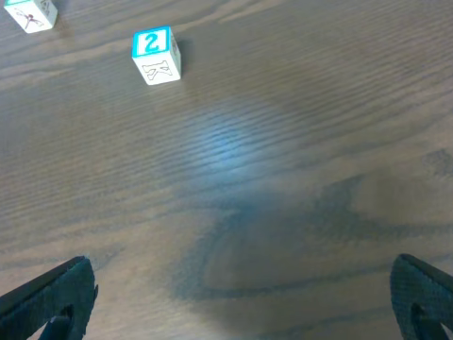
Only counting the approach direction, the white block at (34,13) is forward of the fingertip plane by 25.7 cm.
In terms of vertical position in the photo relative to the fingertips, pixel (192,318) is further down.
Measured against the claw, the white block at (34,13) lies left.
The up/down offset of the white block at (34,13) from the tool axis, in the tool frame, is 8.6 cm up.
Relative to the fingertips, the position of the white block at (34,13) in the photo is higher.
